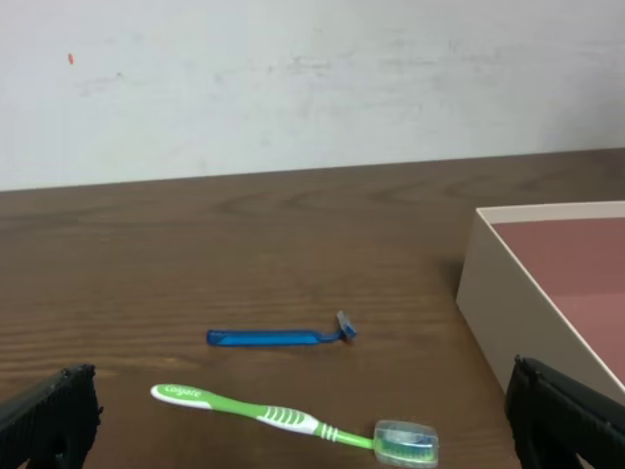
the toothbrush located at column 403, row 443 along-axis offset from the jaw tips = 10 centimetres
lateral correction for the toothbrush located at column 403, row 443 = Right
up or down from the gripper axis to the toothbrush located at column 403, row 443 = Down
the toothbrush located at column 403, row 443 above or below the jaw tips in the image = Below
